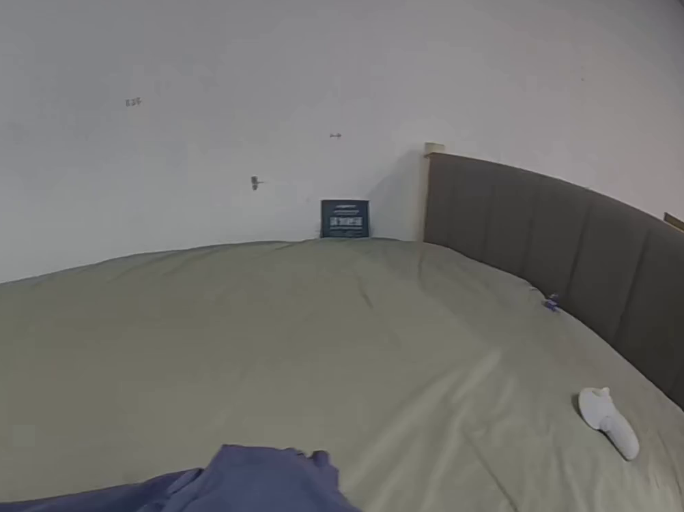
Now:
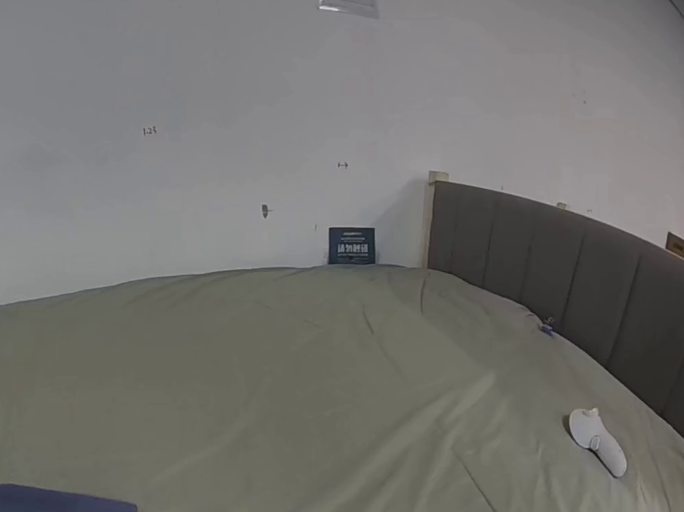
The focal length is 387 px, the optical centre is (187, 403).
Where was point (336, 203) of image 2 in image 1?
[328, 175]
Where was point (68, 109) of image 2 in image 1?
[47, 83]
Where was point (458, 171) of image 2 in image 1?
[455, 143]
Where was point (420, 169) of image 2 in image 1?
[415, 140]
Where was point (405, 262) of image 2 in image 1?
[400, 235]
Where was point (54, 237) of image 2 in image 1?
[34, 216]
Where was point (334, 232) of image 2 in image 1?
[326, 204]
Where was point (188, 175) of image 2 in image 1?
[172, 147]
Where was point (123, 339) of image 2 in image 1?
[106, 318]
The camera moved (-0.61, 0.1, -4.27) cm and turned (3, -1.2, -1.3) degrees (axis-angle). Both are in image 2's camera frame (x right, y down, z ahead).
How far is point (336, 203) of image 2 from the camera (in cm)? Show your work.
In image 1: (328, 175)
Lens distortion: too large to triangulate
Depth by eye: about 111.1 cm
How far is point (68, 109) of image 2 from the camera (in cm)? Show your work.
In image 1: (47, 83)
Lens distortion: too large to triangulate
Depth by eye: about 90.7 cm
